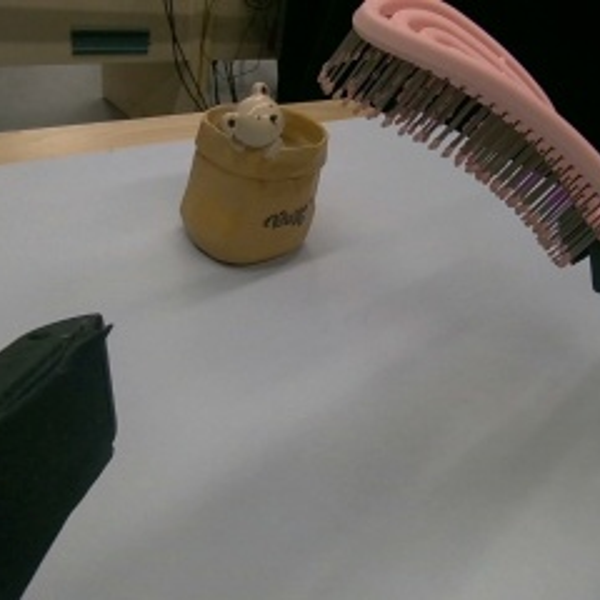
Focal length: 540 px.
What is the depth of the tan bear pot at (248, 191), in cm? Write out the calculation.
Actual span ≈ 7.4 cm
Opposite edges: (190, 171), (312, 197)
Span in the image = sqrt((312 - 190)^2 + (197 - 171)^2) = 125 px
Distance = focal length * actual span / span in the image = 540 * 7.4 / 125 = 32.0 cm
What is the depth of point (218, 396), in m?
0.253
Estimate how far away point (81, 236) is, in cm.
32.8
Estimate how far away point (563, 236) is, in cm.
19.7
